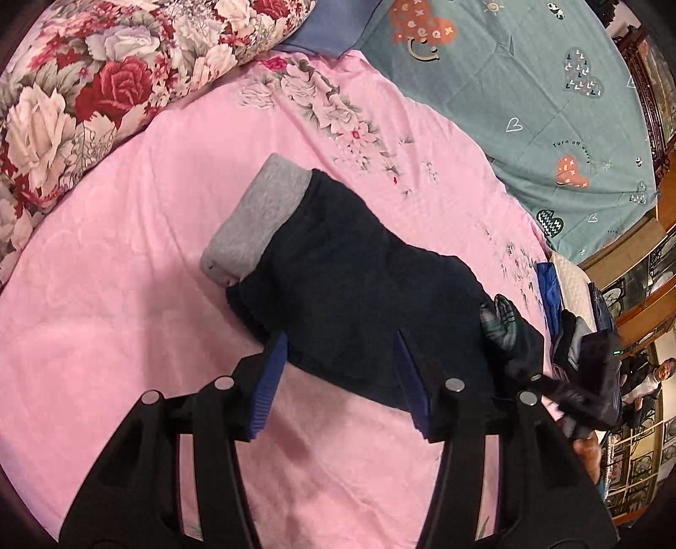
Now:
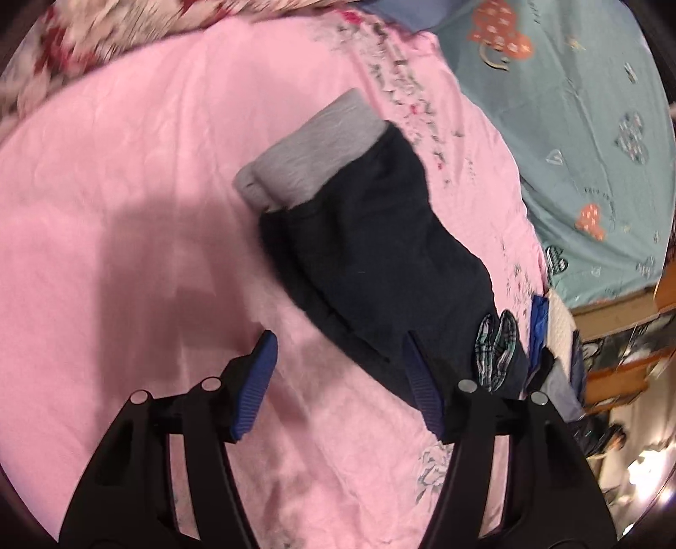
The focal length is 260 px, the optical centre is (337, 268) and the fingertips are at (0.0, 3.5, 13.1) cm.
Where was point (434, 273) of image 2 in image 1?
[398, 291]
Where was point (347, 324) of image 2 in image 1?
[319, 362]
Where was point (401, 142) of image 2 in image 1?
[329, 185]
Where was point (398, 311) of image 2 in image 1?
[364, 335]
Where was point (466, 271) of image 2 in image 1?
[436, 276]
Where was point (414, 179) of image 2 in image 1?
[353, 213]
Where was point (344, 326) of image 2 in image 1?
[318, 364]
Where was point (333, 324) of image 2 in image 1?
[309, 364]
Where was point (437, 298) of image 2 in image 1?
[408, 312]
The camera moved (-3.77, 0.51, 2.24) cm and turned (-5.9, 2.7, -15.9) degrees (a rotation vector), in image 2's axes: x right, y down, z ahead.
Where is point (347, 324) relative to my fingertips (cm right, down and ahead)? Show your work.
Same point in image 1: (319, 362)
Lens distortion: small
Without the rotation = (319, 362) rotated by (5.9, -2.7, 15.9) degrees = (287, 324)
Parallax in x = 287 - 347 = -60 px
Pixels from centre = 287 - 337 = -50 px
Depth = (focal length · move right - pixels from centre · move ahead) / parallax = (260 · (-3.77) - (-50) · 2.24) / (-60) = (-980.2 - (-112)) / (-60) = -868.2 / (-60) = 14.5 cm
Right of the camera = (x - centre x) · depth / focal length = (347 - 337) · 14.5 / 260 = 0.6 cm
Down from the camera = (y - centre y) · depth / focal length = (324 - 268) · 14.5 / 260 = 3.1 cm
Offset = (right, down, depth) - fingertips = (0.6, 3.1, 14.5) - (0.0, 3.5, 13.1) = (0.6, -0.4, 1.4) cm
Between the fingers? maybe
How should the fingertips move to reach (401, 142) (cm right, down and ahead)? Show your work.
Same point in image 1: (329, 185)
Lens distortion: too large to triangulate
Depth by eye ≈ 15.4 cm
Right of the camera ≈ 4.2 cm
Down from the camera ≈ -8.4 cm
Offset = (right, down, depth) - fingertips = (4.2, -8.4, 15.4) - (0.0, 3.5, 13.1) = (4.2, -11.9, 2.3) cm
Between the fingers? no
